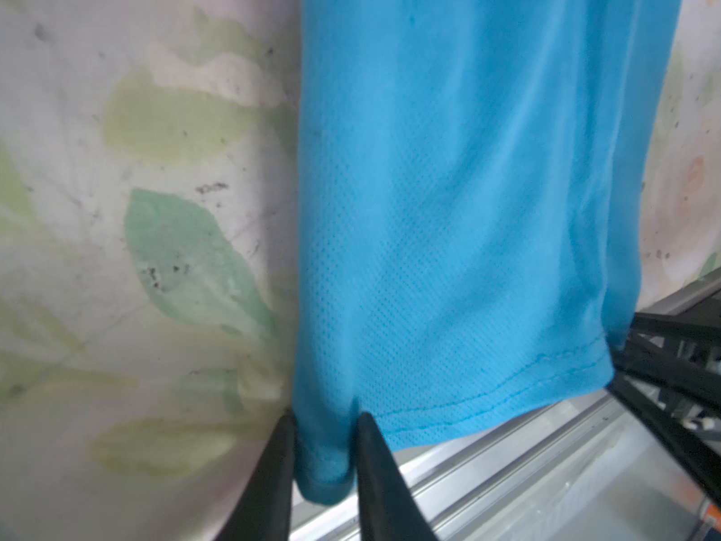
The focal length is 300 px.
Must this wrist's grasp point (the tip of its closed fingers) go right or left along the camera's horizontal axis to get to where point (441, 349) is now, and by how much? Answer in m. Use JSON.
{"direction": "right", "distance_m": 0.040}

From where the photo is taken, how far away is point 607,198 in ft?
0.469

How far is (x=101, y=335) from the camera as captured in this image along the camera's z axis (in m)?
0.064

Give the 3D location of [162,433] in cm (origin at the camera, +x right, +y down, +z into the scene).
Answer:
(-5.3, 4.1, 7.7)

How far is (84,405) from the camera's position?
65 mm

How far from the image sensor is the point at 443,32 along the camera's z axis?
0.081 m

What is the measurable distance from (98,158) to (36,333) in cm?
3.8

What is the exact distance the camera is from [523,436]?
0.185 metres

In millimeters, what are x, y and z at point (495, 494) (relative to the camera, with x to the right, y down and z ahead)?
(73, 116, 182)

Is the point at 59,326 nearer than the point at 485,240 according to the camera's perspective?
Yes

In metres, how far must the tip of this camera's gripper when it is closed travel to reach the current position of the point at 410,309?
0.046

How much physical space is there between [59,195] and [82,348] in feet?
0.106

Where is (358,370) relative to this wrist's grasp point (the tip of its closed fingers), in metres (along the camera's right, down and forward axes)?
(0.010, -0.017, 0.007)

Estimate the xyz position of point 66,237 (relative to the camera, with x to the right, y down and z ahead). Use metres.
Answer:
(-0.062, -0.007, 0.057)

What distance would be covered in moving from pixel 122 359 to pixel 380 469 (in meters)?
0.066

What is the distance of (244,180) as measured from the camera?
0.242 feet

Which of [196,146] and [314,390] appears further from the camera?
[314,390]

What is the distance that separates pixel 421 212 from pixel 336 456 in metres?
0.073

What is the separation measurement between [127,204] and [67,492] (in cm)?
6.7

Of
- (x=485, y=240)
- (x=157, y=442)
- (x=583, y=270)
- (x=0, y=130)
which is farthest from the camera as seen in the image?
(x=583, y=270)

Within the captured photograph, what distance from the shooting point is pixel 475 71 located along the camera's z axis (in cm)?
9.0

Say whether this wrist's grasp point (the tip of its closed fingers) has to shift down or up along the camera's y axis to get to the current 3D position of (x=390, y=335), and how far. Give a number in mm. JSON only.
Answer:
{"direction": "up", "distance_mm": 28}

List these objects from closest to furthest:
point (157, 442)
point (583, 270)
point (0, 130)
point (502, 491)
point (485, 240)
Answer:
point (0, 130), point (157, 442), point (485, 240), point (583, 270), point (502, 491)

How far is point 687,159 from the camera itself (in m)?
0.212

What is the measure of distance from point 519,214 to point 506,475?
148 mm

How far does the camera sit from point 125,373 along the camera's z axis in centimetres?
6.9

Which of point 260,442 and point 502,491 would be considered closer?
point 260,442
